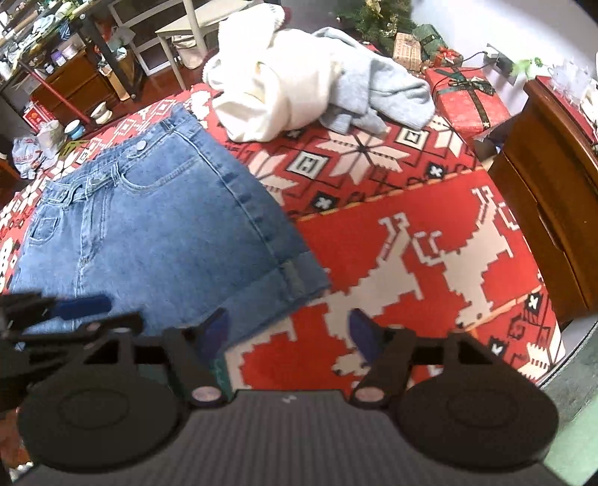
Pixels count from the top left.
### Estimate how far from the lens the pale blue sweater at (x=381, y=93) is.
28.0 cm, roughly.

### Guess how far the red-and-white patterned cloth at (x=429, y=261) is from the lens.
About 22.3 cm from the camera.

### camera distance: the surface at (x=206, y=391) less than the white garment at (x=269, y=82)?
Yes

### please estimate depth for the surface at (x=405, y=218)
It's 24.2 cm away.

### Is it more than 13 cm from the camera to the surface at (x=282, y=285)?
Yes

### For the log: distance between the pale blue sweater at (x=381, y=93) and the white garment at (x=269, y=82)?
I get 13.8 cm.

